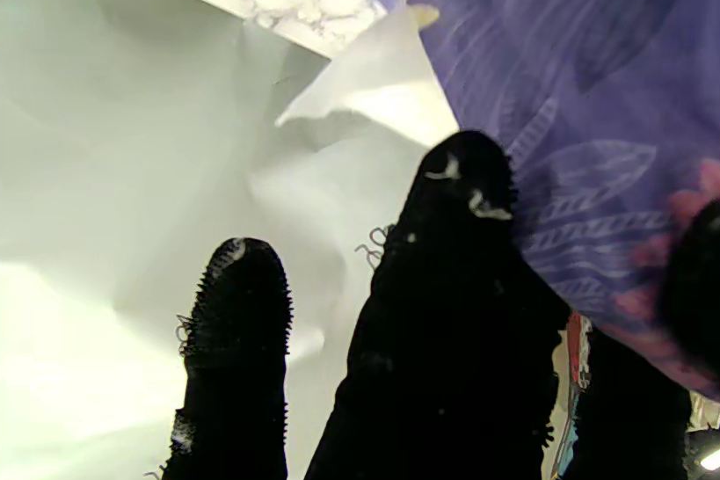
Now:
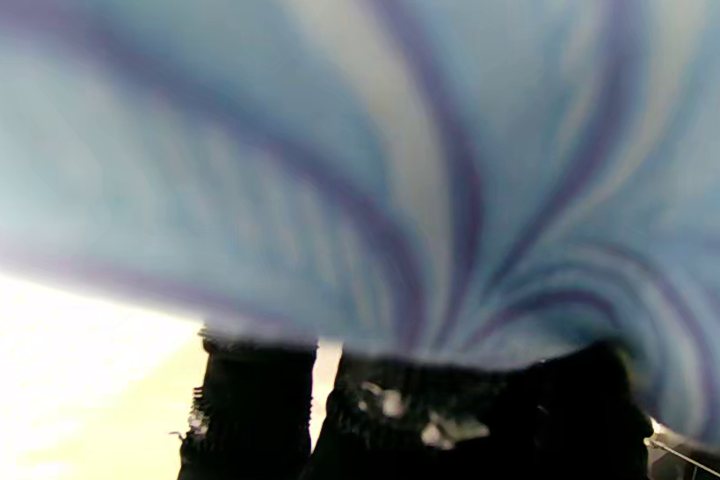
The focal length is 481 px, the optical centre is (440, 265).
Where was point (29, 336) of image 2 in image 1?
[73, 400]
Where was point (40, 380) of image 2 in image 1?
[76, 449]
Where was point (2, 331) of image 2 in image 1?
[46, 396]
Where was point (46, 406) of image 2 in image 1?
[76, 478]
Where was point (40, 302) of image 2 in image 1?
[89, 363]
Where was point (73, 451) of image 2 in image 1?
out of view
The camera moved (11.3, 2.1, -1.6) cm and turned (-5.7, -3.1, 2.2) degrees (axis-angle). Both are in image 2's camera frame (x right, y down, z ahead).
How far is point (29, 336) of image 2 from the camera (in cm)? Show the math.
In image 1: (73, 400)
Lens distortion: small
Without the rotation = (73, 400) rotated by (5.7, 3.1, -2.2) degrees = (125, 358)
Shift in x = 125 - 29 = 96 px
Pixels from centre = 125 - 440 = -315 px
Depth = (focal length * move right - pixels from centre * move ahead) / shift = (481 * 11.3 - (-315) * (-1.6)) / 96 = (5435.3 - 504) / 96 = 4931.3 / 96 = 51.4 cm
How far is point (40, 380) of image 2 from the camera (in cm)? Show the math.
In image 1: (76, 449)
Lens distortion: small
Without the rotation = (76, 449) rotated by (5.7, 3.1, -2.2) degrees = (132, 403)
Shift in x = 132 - 40 = 92 px
Pixels from centre = 132 - 440 = -308 px
Depth = (focal length * move right - pixels from centre * move ahead) / shift = (481 * 11.3 - (-308) * (-1.6)) / 92 = (5435.3 - 492.8) / 92 = 4942.5 / 92 = 53.7 cm
